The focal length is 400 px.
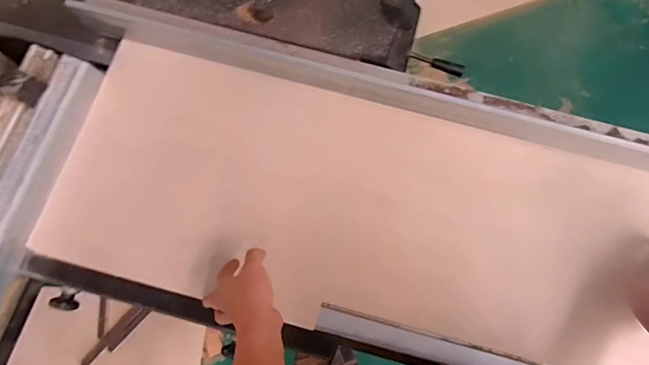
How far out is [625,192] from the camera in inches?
23.82

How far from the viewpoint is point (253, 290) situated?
0.51m

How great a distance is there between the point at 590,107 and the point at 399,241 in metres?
1.53

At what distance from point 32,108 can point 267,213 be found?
15.77 inches

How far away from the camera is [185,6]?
0.73 meters

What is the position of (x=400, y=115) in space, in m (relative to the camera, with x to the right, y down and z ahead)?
(0.133, -0.114, 0.662)

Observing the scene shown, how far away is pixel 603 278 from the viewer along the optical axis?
22.79 inches

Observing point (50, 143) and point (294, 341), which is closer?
point (294, 341)

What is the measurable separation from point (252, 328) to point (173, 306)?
0.23 m

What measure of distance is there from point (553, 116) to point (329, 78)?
383 mm

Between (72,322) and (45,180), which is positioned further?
(72,322)

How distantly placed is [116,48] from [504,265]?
0.81m

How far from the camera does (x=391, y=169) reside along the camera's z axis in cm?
67.6

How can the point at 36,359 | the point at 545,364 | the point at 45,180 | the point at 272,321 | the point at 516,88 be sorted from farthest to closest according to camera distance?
the point at 516,88
the point at 36,359
the point at 45,180
the point at 545,364
the point at 272,321

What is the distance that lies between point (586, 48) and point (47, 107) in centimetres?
183.0

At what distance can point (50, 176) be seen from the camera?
2.259 feet

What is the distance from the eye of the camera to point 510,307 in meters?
0.63

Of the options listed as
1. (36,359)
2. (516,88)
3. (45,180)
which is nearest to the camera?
(45,180)

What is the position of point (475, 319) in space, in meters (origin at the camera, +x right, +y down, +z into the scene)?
(0.253, 0.229, 0.631)

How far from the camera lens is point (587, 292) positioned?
23.46 inches

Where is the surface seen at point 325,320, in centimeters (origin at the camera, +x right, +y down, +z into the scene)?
(0.5, 21.5, 62.0)

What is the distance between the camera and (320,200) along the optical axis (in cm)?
69.5

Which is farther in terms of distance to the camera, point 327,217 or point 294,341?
point 327,217
